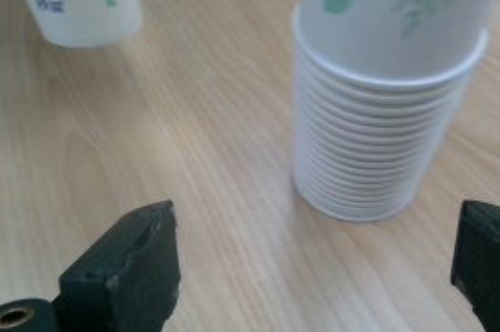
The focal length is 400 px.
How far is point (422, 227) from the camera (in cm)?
21.1
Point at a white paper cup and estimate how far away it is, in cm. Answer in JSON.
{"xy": [393, 31], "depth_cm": 12.2}
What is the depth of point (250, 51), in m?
0.288
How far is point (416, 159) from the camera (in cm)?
17.7
